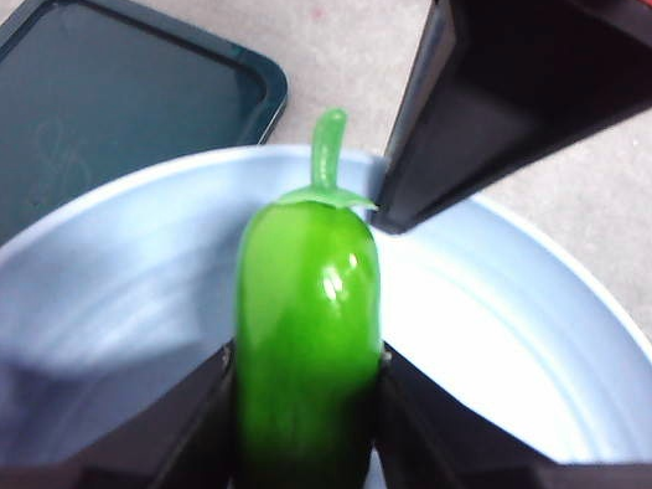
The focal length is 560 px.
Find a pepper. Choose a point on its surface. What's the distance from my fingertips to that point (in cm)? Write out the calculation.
Where the fingertips would meet: pixel (310, 379), depth ≈ 12.3 cm
Pepper: pixel (309, 341), depth ≈ 10.2 cm
Forward = object depth - fingertip depth = 10.2 - 12.3 = -2.1 cm
Right of the fingertips ≈ 0.0 cm
Down from the fingertips ≈ -1.2 cm
Straight-line distance = √(forward² + right² + down²) = √((-2.1)² + 0.0² + (-1.2)²) = 2.4 cm
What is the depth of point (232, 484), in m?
0.116
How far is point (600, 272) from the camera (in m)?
0.290
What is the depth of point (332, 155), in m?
0.126
